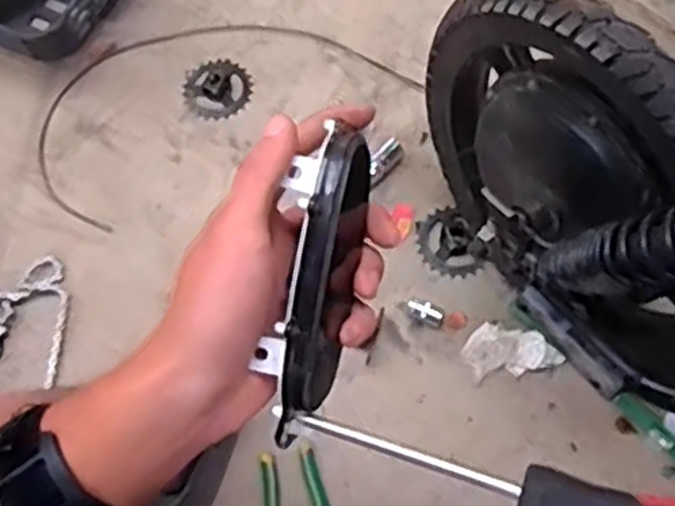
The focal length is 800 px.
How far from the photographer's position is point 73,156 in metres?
0.973

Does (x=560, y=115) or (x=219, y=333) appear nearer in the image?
(x=219, y=333)

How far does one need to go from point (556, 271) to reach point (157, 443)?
14.57 inches

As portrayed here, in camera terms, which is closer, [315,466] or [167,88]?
[315,466]

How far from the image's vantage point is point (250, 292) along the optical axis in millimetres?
325

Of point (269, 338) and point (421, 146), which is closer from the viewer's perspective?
point (269, 338)

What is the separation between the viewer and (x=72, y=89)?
1.001 m

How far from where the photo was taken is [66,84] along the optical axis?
1.006 metres

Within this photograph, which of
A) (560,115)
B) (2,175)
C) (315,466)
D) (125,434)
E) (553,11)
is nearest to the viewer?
(125,434)

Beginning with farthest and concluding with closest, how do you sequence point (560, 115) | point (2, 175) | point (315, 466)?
point (2, 175) → point (315, 466) → point (560, 115)

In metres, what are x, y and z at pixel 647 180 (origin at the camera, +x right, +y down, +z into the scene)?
(0.234, -0.055, 0.600)

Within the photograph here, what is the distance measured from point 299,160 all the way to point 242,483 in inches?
21.27

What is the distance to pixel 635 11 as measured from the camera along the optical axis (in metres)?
0.556

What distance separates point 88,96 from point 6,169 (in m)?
0.136

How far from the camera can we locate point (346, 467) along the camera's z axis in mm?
814

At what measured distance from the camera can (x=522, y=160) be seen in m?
0.696

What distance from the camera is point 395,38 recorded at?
1033 millimetres

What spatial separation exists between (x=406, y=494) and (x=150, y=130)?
0.524 m

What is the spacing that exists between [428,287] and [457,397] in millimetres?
125

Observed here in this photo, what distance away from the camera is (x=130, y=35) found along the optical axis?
3.381 ft

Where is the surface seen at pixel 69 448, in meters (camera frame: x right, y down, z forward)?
(-0.107, 0.078, 0.322)

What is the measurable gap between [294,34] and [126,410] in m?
0.806

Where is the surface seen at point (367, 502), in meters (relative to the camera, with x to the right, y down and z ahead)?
(0.029, 0.248, 0.808)
